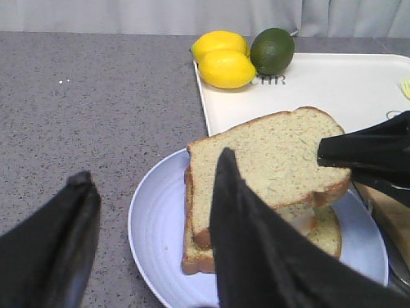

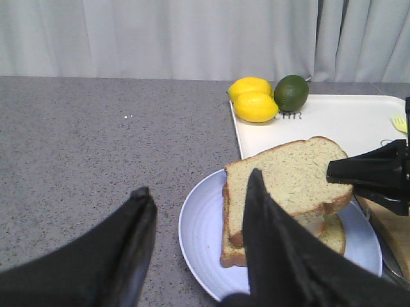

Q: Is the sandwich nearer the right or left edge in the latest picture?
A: right
